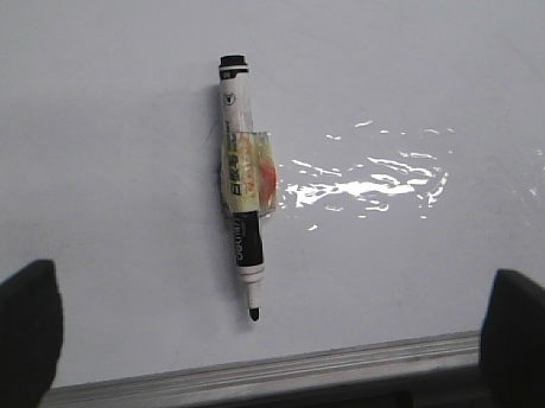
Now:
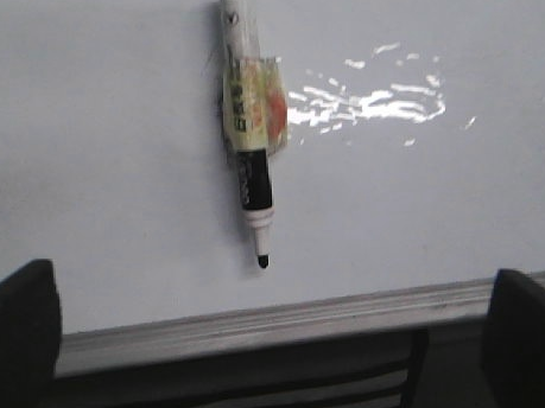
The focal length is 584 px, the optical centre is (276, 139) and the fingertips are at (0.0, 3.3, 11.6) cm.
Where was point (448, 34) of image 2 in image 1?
[414, 114]
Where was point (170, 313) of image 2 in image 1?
[170, 365]
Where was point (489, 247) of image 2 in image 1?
[456, 303]
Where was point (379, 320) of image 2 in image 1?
[359, 373]
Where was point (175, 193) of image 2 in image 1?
[177, 253]
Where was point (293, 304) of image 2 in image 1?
[283, 357]
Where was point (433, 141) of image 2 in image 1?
[405, 207]
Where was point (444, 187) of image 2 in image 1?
[415, 248]
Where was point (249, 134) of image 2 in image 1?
[244, 197]
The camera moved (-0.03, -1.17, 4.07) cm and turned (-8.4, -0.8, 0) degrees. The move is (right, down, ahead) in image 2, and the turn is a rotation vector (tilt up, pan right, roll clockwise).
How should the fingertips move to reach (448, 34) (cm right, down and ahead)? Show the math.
In image 1: (414, 114)
Lens distortion: small, but there's too little parallax to triangulate reliably
Depth: about 28.2 cm
Right of the camera = (x - centre x) * depth / focal length = (448 - 276) * 28.2 / 584 = 8.3 cm
Down from the camera = (y - centre y) * depth / focal length = (34 - 139) * 28.2 / 584 = -5.1 cm
Offset = (right, down, depth) - fingertips = (8.3, -5.1, 28.2) - (0.0, 3.3, 11.6) = (8.3, -8.4, 16.6) cm
Between the fingers? no
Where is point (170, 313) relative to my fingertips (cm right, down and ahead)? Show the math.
In image 1: (170, 365)
Lens distortion: small
With the camera's turn undone = (170, 365) rotated by (8.4, 0.8, 0) degrees = (183, 271)
Disparity in y = 271 - 313 = -42 px
Pixels from centre = 271 - 139 = 132 px
Depth = (focal length * move down - pixels from centre * move ahead) / disparity = (584 * (-1.17) - 132 * 4.07) / (-42) = (-683.28 - 537.24) / (-42) = -1220.52 / (-42) = 29.1 cm
Right of the camera = (x - centre x) * depth / focal length = (170 - 276) * 29.1 / 584 = -5.3 cm
Down from the camera = (y - centre y) * depth / focal length = (313 - 139) * 29.1 / 584 = 8.7 cm
Offset = (right, down, depth) - fingertips = (-5.3, 8.7, 29.1) - (0.0, 3.3, 11.6) = (-5.3, 5.4, 17.5) cm
Between the fingers? no
